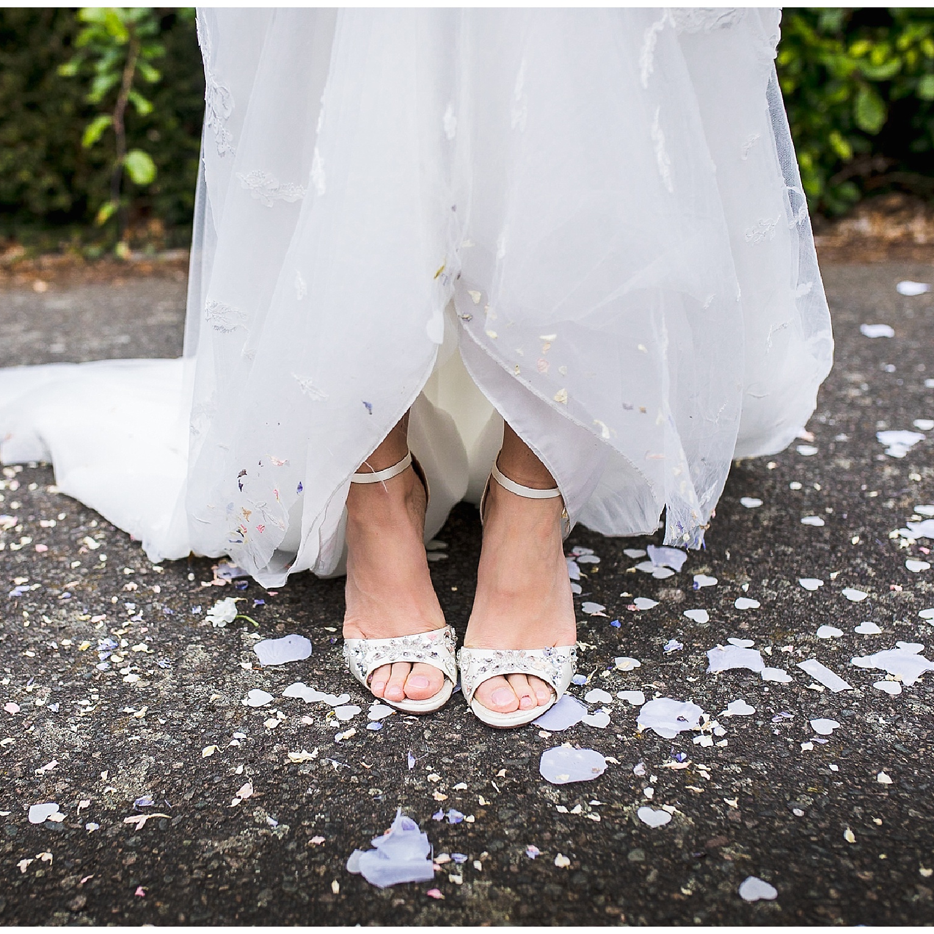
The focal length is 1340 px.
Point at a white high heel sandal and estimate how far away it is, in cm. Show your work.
Position in the image: (515, 658)
Edges: (513, 726), (518, 483)
Apparent span = √((518 − 513)² + (726 − 483)²) = 243 px
True span ≈ 18.5 cm
Distance from the camera = focal length × true span ÷ apparent span = 1340 × 18.5 ÷ 243 = 102.0 cm
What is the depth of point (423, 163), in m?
0.90
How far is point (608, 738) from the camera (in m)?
0.97
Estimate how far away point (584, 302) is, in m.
0.91
